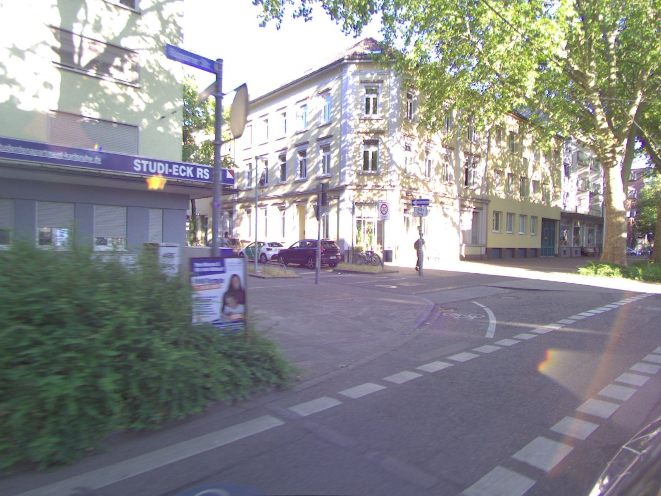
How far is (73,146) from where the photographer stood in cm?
1261

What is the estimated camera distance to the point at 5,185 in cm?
1243

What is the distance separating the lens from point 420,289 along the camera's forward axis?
13.5m

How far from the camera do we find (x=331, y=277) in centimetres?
1664

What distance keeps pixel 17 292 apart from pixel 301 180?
2697 centimetres

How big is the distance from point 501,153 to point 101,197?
1249 inches

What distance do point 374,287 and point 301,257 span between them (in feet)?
33.4

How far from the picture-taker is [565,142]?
46.0 metres

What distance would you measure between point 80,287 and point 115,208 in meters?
12.8

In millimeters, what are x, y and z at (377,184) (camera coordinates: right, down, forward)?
(2961, -3876, 26122)

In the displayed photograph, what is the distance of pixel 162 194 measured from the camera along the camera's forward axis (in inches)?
627

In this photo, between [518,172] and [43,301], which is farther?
[518,172]

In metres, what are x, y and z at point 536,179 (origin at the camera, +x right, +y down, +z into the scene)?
(20.37, -6.56, 41.95)

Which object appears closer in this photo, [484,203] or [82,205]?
[82,205]

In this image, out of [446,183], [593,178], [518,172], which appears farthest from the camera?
[593,178]

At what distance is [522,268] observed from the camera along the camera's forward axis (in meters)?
24.4

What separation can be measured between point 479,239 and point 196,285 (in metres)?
32.4

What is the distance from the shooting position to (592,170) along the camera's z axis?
2013 inches

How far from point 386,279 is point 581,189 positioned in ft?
149

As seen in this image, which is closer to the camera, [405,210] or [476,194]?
[405,210]

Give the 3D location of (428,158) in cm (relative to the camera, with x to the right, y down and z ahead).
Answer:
(678, -598, 2898)

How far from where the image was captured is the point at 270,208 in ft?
107

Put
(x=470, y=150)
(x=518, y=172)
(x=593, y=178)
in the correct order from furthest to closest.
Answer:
(x=593, y=178) > (x=518, y=172) > (x=470, y=150)
